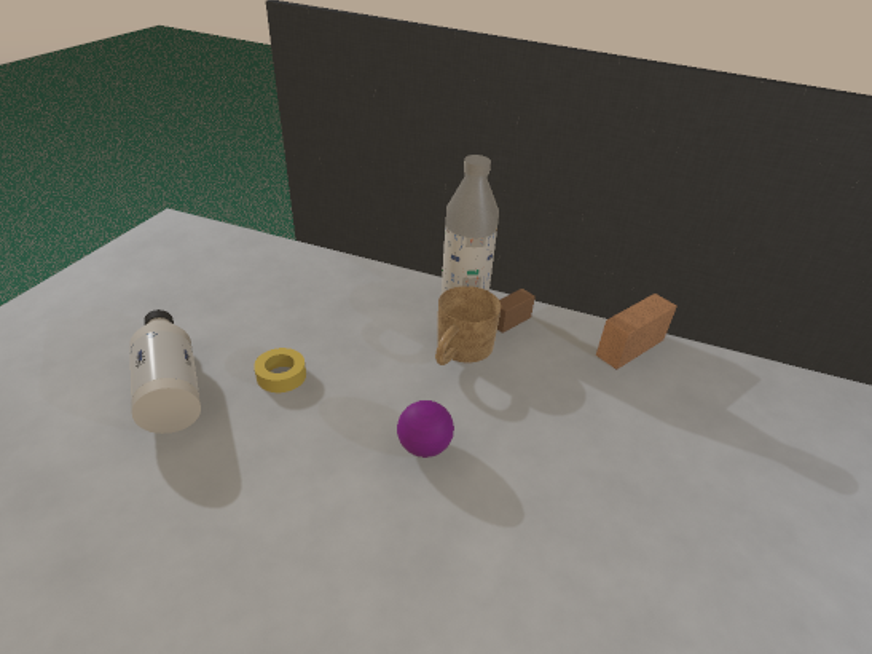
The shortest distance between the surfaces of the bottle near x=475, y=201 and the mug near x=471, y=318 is 1.5 centimeters.
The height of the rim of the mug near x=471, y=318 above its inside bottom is 5.5 centimeters.
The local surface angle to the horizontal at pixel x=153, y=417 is 90°.
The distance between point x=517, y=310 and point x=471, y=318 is 6.0 centimeters.
